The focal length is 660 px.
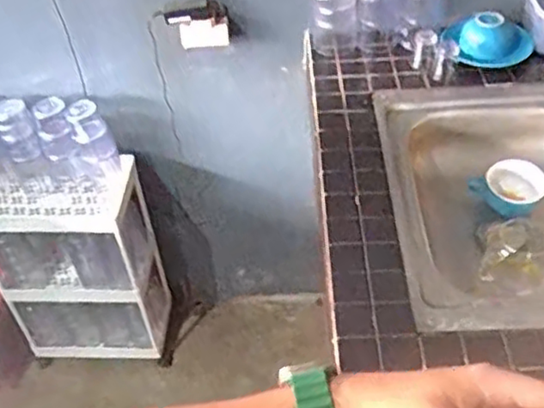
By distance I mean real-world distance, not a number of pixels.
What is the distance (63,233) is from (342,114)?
739mm

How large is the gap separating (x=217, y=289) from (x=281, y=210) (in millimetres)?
321

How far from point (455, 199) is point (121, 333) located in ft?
3.520

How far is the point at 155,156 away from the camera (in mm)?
1631

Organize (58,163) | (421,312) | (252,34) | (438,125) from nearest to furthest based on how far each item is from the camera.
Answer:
(421,312) → (438,125) → (252,34) → (58,163)

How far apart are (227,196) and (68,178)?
43.8cm

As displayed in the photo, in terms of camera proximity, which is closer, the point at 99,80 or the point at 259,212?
the point at 99,80

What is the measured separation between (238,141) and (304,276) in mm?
502

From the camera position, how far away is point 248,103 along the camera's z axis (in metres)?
1.560

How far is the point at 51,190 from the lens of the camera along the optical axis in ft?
5.096

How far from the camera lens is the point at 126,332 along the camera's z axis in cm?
183.0

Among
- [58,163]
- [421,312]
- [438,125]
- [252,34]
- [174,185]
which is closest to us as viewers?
[421,312]

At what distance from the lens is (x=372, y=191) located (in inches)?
39.44

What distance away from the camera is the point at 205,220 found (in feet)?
5.943

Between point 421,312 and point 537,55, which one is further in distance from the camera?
point 537,55

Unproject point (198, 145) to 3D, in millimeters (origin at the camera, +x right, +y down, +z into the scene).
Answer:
(-189, -149, 1675)

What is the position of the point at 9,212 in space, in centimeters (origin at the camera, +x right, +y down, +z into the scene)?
(-62.8, 2.0, 156.4)

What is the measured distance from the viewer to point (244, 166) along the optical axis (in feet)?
5.662

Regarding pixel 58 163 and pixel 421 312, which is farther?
pixel 58 163

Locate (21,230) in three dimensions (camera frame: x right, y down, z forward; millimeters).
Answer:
(-568, 61, 1491)

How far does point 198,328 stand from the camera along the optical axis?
1961mm

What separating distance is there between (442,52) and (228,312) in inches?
41.06

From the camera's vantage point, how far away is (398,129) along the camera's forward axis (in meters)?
1.171
